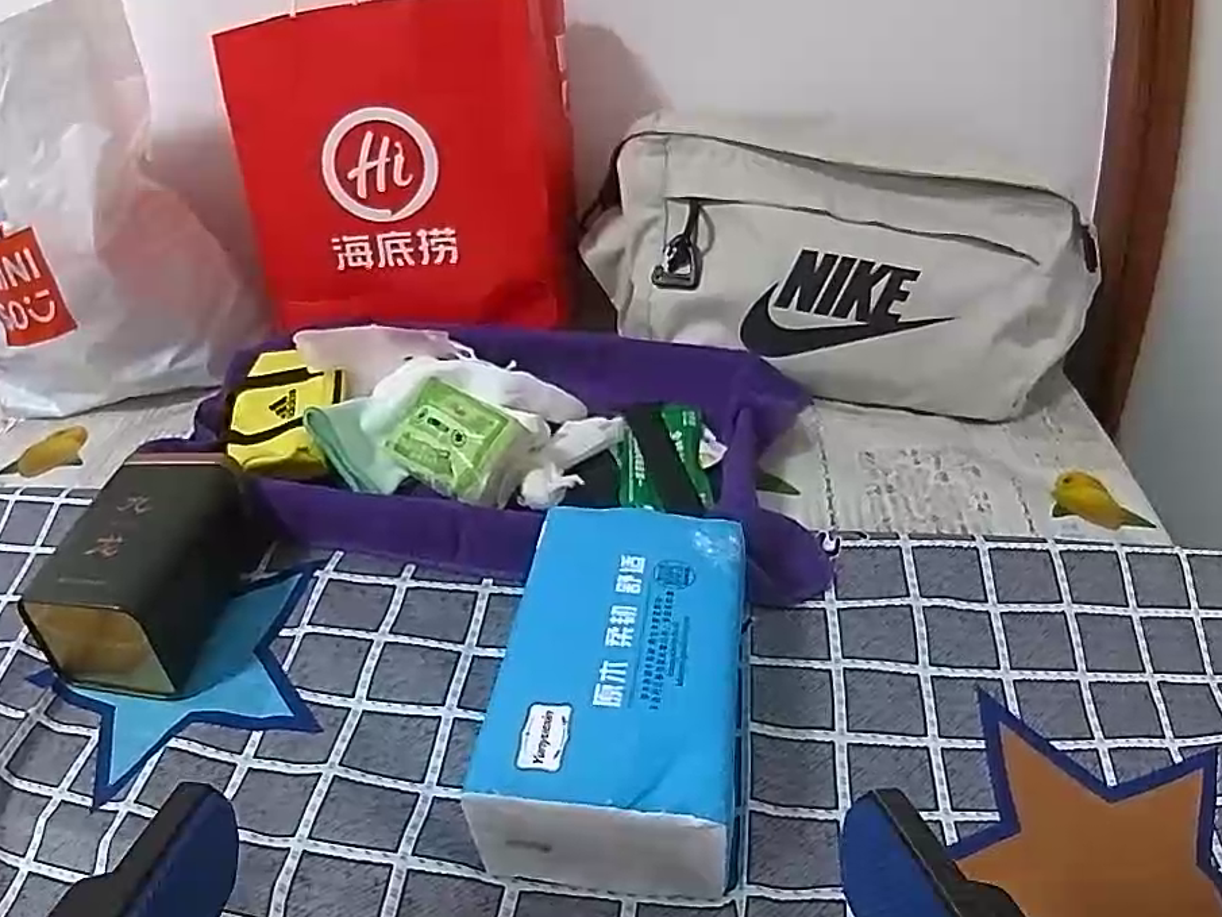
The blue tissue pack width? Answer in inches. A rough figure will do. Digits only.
3

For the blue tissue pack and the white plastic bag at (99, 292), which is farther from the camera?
white plastic bag

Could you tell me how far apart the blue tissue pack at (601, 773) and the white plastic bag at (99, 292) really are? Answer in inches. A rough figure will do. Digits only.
19

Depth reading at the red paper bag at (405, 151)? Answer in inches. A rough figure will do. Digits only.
20

